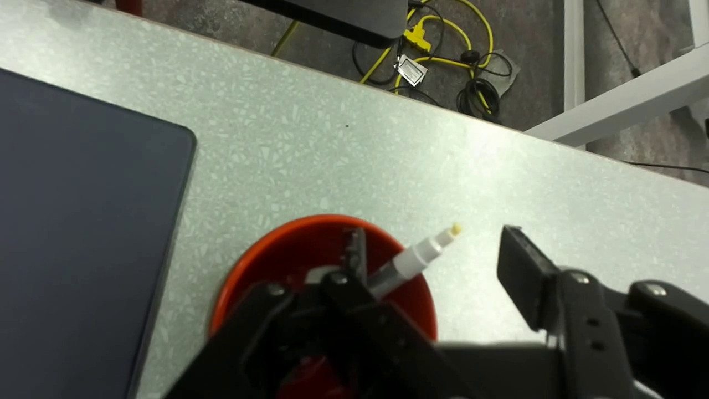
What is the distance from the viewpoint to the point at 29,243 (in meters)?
0.176

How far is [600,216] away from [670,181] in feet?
0.413

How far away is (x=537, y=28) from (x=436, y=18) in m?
0.522

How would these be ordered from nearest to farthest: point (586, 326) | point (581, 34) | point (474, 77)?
1. point (586, 326)
2. point (474, 77)
3. point (581, 34)

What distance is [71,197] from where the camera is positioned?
187 millimetres

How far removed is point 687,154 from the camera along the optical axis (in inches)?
74.95

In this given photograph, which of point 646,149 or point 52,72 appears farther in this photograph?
point 646,149

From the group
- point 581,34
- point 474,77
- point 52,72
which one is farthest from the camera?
point 581,34

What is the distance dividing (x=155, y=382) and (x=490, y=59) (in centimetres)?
156.1

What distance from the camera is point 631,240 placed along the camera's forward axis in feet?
1.203

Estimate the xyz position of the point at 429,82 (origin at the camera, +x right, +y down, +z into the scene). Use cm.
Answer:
(24.2, -39.4, 135.8)

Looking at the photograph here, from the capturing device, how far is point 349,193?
25.8 cm

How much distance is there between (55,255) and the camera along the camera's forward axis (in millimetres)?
180

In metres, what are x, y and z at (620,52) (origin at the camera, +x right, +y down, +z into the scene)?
(1.273, -0.714, 1.965)

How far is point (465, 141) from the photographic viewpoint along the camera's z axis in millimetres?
309

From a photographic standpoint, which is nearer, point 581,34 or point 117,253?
point 117,253

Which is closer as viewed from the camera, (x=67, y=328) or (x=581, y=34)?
(x=67, y=328)

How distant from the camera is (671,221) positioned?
40.0 centimetres

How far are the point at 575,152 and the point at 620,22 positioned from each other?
85.47 inches

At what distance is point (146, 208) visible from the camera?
0.202 m

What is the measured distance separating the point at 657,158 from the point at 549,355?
214.3cm

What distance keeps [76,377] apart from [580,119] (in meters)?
0.788

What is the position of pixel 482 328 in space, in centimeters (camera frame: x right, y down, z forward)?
(8.6, 8.7, 27.8)
